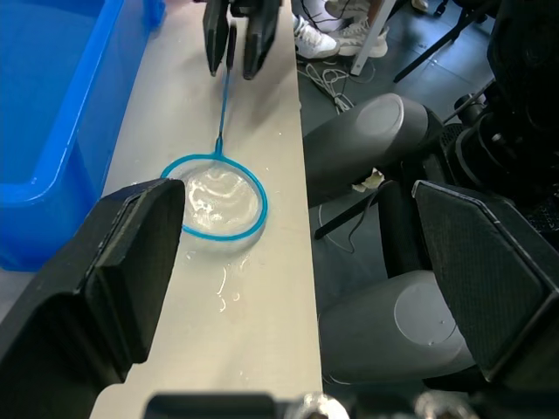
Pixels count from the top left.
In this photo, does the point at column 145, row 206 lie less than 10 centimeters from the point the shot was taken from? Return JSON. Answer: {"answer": true}
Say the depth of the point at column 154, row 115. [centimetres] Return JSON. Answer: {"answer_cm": 28.3}
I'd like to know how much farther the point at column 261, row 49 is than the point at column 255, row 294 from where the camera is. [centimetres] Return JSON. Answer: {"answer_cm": 3.5}
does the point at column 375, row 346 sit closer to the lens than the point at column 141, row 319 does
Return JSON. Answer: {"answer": false}
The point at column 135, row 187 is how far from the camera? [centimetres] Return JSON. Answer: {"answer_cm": 8.0}
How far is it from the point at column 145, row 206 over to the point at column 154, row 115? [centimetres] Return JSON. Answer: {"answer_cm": 23.9}
